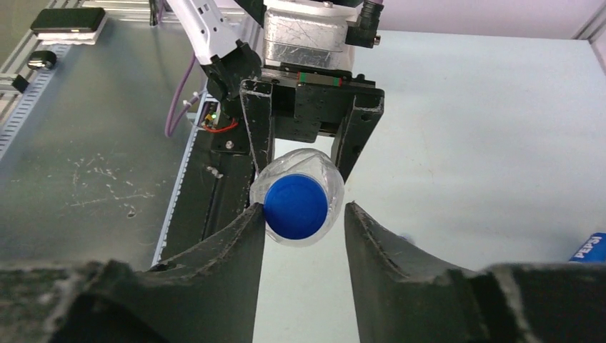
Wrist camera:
Prompt: The blue cap @ (x=295, y=207) — how wide is it in reality (inches)? Tell me briefly.
Response: Close to 1.1 inches.

Prompt: How do the bottle @ (x=297, y=187) and the blue-red-white Pepsi label compare, which is closer to the camera? Tell me briefly.
Response: I'd say the bottle.

